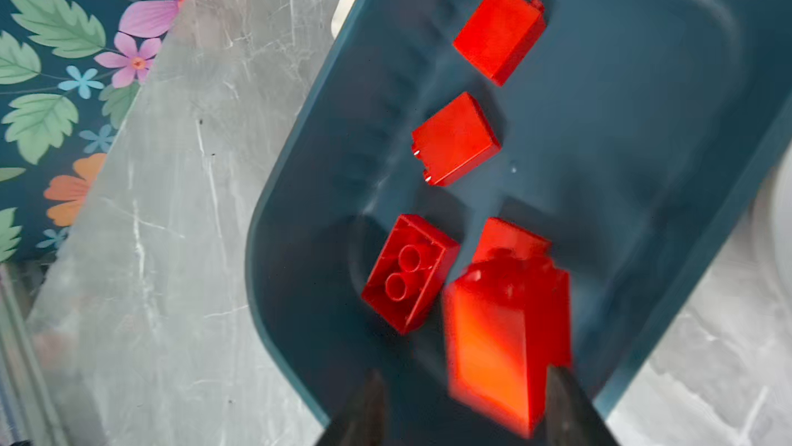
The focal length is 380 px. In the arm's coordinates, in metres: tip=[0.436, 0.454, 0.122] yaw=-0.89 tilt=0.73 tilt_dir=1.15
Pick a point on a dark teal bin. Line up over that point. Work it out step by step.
Dark teal bin: pixel (769, 24)
Where the gripper would land: (535, 325)
Offset right in the image: about 0.095 m
Offset up in the image: about 0.111 m
Image right, in the arm's axes = (cos(yaw), sin(yaw)) = (cos(-0.89), sin(-0.89)) = (0.629, -0.777)
Image up, in the arm's axes = (-sin(yaw), cos(yaw)) = (0.777, 0.629)
Move = offset right * image right + offset up * image up = 0.095 * (0.629, -0.777) + 0.111 * (0.777, 0.629) = (0.146, -0.004) m
Goal = tip + move = (0.436, 0.454) + (0.146, -0.004) = (0.582, 0.450) m
Distance to move = sqrt(0.146^2 + (-0.004)^2) = 0.146 m
Lined up before the move (within 0.02 m)? 0.146 >= 0.02, so no
